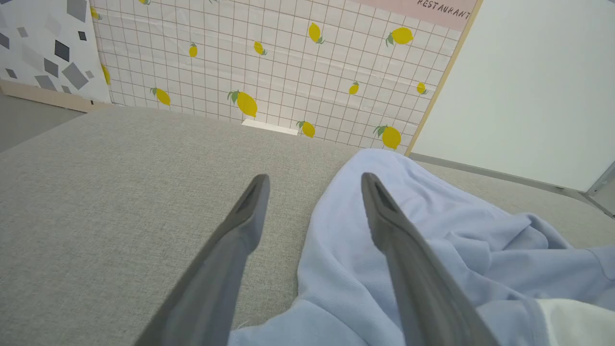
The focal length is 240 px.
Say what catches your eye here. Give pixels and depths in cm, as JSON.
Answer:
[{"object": "lemon-patterned panel", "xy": [288, 63], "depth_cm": 82.5}]

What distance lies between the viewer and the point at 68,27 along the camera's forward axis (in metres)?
0.797

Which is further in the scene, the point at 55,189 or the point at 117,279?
the point at 55,189

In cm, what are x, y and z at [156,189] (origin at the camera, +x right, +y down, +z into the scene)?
(-15.9, 2.6, 24.7)

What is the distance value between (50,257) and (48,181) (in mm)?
109

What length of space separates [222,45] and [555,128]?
1499mm

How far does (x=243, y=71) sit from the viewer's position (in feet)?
2.798

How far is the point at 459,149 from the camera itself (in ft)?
3.759

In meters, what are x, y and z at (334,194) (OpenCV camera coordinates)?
(0.034, 0.035, 0.276)

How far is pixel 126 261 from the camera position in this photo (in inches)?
7.11

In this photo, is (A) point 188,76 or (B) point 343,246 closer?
(B) point 343,246

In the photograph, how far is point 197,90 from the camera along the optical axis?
0.905 meters

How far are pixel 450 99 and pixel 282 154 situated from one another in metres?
0.987

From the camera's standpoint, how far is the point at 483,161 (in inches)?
45.98

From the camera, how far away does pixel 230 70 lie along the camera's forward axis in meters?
0.855

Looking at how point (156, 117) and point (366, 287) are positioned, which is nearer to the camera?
point (366, 287)

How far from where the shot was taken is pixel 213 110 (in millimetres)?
941

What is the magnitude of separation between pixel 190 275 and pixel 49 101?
145.8 centimetres
